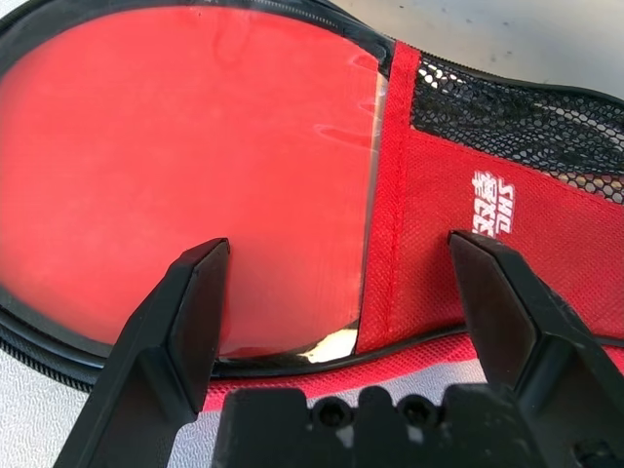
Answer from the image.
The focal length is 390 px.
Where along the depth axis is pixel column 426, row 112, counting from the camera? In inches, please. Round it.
6in.
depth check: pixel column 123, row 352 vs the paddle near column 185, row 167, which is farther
The paddle near column 185, row 167.
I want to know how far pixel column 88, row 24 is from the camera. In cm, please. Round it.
16cm.
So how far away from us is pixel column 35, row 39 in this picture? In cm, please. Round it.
16cm.
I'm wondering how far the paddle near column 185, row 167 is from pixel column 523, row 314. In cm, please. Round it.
12cm.
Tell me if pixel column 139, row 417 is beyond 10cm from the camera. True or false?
False.
